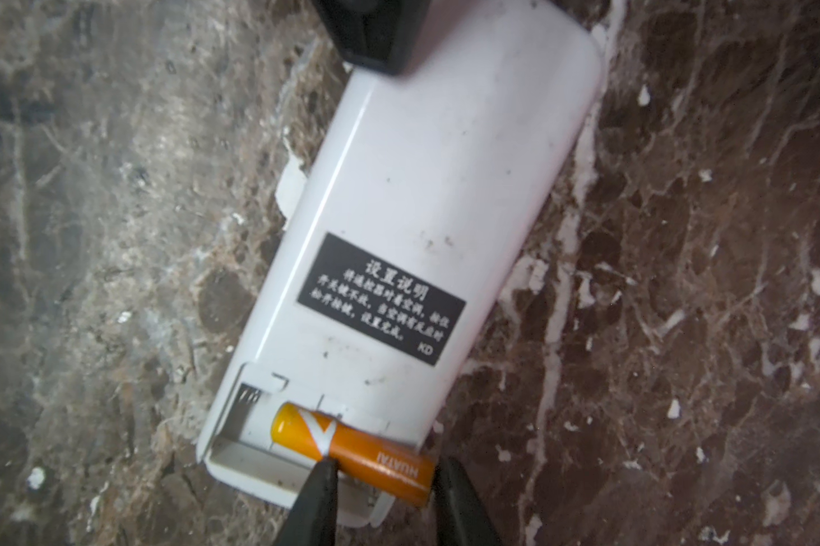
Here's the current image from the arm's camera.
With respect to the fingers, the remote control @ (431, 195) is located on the right.
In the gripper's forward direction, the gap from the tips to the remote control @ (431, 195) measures 1 in.
